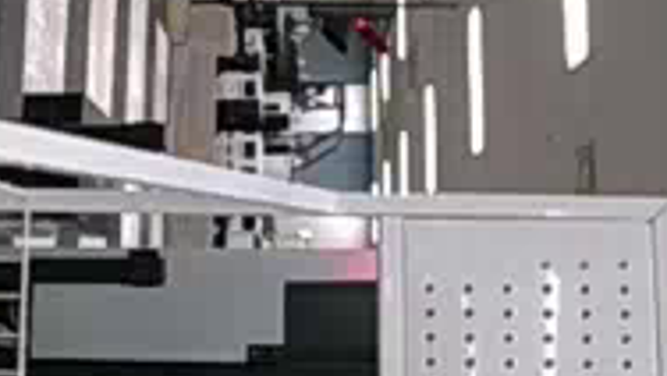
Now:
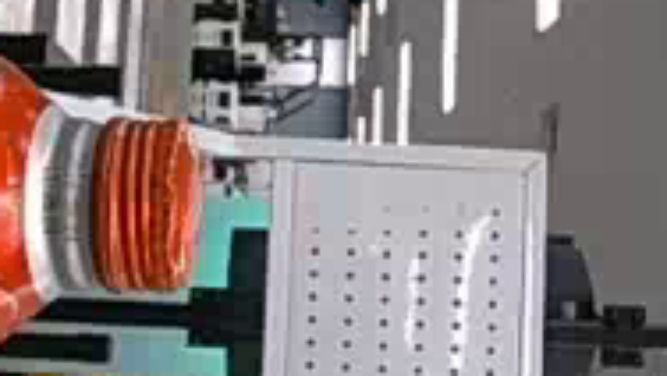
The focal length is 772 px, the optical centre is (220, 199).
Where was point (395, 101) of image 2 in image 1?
[421, 144]
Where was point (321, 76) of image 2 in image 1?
[344, 122]
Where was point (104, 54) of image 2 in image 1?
[132, 110]
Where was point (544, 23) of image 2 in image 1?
[574, 61]
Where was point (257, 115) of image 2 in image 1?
[282, 164]
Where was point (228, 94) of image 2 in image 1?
[253, 144]
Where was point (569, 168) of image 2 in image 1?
hidden
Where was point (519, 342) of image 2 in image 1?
out of view
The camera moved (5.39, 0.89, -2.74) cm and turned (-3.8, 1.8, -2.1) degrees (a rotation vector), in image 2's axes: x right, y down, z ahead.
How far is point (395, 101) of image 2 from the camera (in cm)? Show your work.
In image 1: (421, 144)
Lens distortion: small
Corrected for the turn = (421, 144) rotated by (3.8, -1.8, 2.1) degrees = (399, 100)
Disparity in x = 399 − 395 = 4 px, too small to triangulate
Depth ≈ 826.3 cm
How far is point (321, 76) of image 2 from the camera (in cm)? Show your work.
In image 1: (344, 122)
Lens distortion: small
Corrected for the turn = (344, 122) rotated by (3.8, -1.8, 2.1) degrees = (324, 75)
Disparity in x = 324 − 321 = 3 px, too small to triangulate
Depth ≈ 892.2 cm
